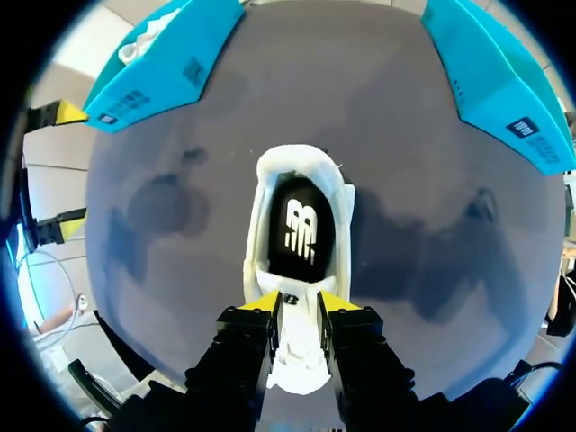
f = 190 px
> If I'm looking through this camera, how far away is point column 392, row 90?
7.5 in
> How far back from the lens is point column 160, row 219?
9.8 in
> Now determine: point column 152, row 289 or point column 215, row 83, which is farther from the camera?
point column 152, row 289
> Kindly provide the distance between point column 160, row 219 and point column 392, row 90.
15.7 in
